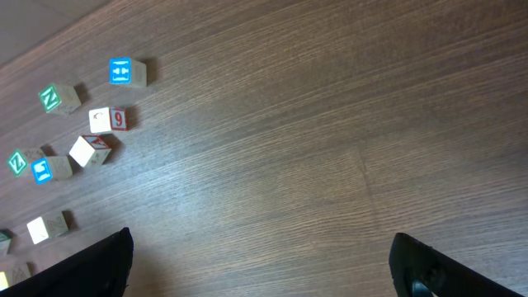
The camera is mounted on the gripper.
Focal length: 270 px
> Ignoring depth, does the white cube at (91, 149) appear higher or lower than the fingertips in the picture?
Higher
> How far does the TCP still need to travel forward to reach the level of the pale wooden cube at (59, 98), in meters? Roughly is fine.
0.27 m
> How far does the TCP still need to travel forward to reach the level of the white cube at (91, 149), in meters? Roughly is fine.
0.23 m
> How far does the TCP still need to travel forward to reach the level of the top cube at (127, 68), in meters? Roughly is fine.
0.26 m
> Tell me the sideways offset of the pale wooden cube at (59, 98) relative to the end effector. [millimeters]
Left: 264 mm
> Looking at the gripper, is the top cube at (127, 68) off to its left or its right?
Left
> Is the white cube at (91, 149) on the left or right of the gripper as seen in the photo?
Left
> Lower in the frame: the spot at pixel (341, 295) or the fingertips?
The spot at pixel (341, 295)
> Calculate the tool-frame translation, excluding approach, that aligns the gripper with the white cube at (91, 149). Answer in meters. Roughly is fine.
Left: 0.22 m, then down: 0.07 m
